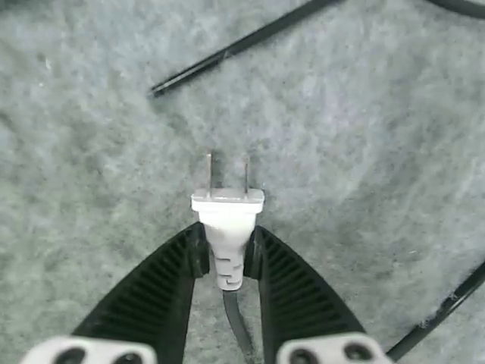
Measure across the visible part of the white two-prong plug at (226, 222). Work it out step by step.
True span ≈ 2.0 cm
Edge pixels: (198, 215), (253, 230)
Span in the image = √((253 − 198)² + (230 − 215)²) = 57 px
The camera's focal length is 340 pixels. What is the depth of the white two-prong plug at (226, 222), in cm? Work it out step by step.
Depth = focal length × true span / span in the image = 340 × 2.0 / 57 = 11.9 cm
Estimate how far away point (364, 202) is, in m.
0.135
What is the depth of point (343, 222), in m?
0.137
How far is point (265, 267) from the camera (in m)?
0.107
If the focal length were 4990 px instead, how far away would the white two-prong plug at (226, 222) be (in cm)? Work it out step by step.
Depth = focal length × true span / span in the image = 4990 × 2.0 / 57 = 175.1 cm
